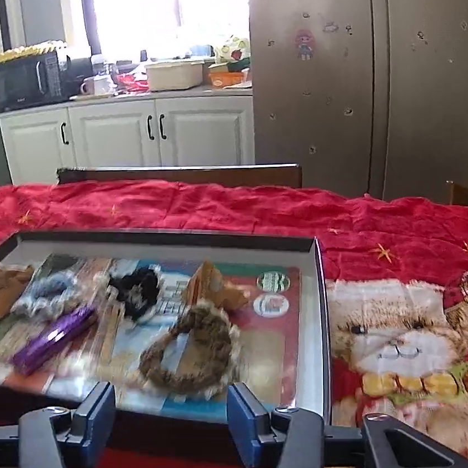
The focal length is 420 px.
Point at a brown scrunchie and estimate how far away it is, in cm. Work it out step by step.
Pixel: (210, 330)
Opposite edges: (160, 386), (227, 321)
Span in pixels = √((227 - 160)² + (386 - 321)²) = 93 px
Physical span ≈ 6.5 cm
Depth = focal length · physical span / span in pixels = 420 · 6.5 / 93 = 29.4 cm
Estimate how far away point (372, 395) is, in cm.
25.0
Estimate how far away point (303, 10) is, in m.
1.015
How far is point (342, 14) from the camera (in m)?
0.979
